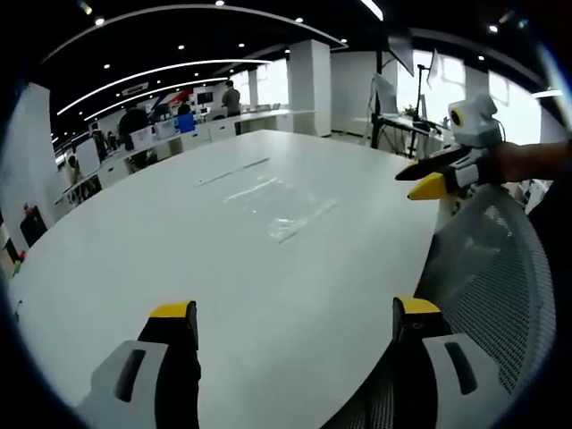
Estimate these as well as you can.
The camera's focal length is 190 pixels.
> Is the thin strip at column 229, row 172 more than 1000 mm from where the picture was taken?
no
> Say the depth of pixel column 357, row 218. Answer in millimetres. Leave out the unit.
358
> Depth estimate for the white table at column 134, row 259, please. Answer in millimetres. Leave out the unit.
272
